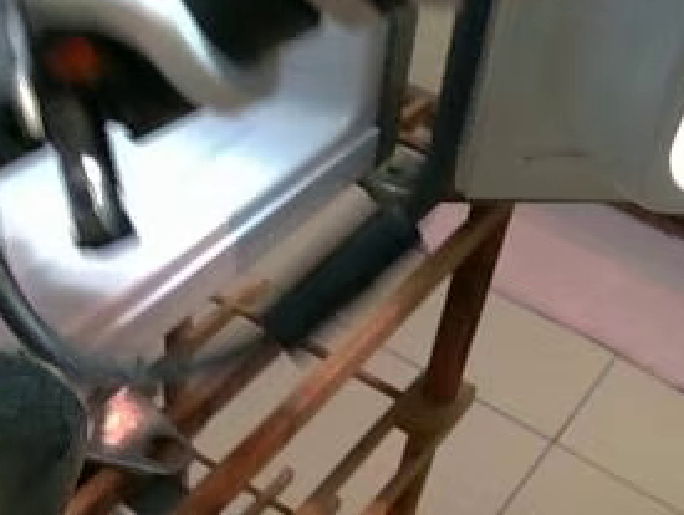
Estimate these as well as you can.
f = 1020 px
Distance of the spot at 346,93 from the lens in millimetres? No need to be exact. 419 mm.
Is it more than 2000 mm from the camera to the spot at 570,429? No.
Depth difference? the spot at 483,215 vs. the spot at 200,511. Measure in millimetres. No need to be exact. 129 mm.
Could you figure out which of the spot at 650,38 and the spot at 1,503 is farther away? The spot at 650,38.
